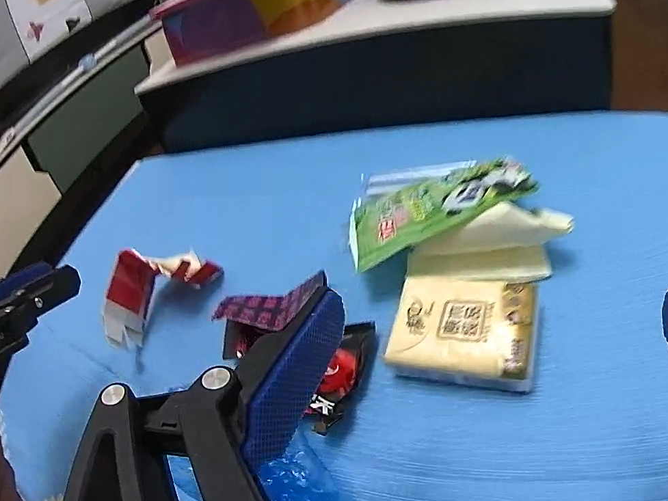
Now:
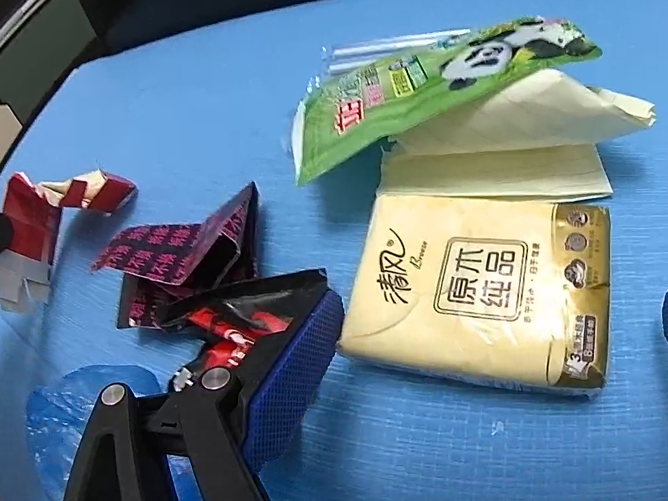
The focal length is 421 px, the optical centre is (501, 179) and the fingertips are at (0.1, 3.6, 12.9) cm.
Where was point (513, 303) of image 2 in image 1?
[478, 333]
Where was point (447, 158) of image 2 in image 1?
[446, 256]
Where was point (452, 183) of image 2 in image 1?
[451, 271]
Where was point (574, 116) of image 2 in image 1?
[519, 230]
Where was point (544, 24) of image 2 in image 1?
[507, 168]
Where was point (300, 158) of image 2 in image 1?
[357, 256]
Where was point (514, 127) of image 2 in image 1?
[484, 238]
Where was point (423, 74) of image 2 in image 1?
[431, 203]
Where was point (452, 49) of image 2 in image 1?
[450, 185]
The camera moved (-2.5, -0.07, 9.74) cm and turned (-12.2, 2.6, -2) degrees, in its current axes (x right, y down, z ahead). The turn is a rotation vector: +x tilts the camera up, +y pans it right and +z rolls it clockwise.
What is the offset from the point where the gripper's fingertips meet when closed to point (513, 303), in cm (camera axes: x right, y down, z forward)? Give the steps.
Same point in image 1: (478, 333)
Lens distortion: too large to triangulate
Estimated depth: about 10.3 cm
Right of the camera = (x - centre x) * depth / focal length = (513 - 501) * 10.3 / 421 = 0.3 cm
Down from the camera = (y - centre y) * depth / focal length = (303 - 179) * 10.3 / 421 = 3.0 cm
Offset = (right, down, depth) - fingertips = (0.3, 3.0, 10.3) - (0.1, 3.6, 12.9) = (0.2, -0.6, -2.6) cm
If I closed now, would that point be between the fingertips? maybe
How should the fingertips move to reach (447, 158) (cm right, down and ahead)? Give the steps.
Same point in image 1: (446, 256)
Lens distortion: small
Without the rotation = (446, 256) rotated by (12.2, -2.6, 2) degrees = (426, 163)
Shift in x = 426 - 447 = -21 px
Pixels from centre = 426 - 501 = -75 px
Depth = (focal length * move right - pixels from centre * move ahead) / shift = (421 * (-2.5) - (-75) * 9.74) / (-21) = (-1052.5 - (-730.5)) / (-21) = -322 / (-21) = 15.3 cm
Right of the camera = (x - centre x) * depth / focal length = (447 - 501) * 15.3 / 421 = -2.0 cm
Down from the camera = (y - centre y) * depth / focal length = (158 - 179) * 15.3 / 421 = -0.8 cm
Offset = (right, down, depth) - fingertips = (-2.0, -0.8, 15.3) - (0.1, 3.6, 12.9) = (-2.1, -4.4, 2.4) cm
If I closed now, would that point be between the fingertips? no
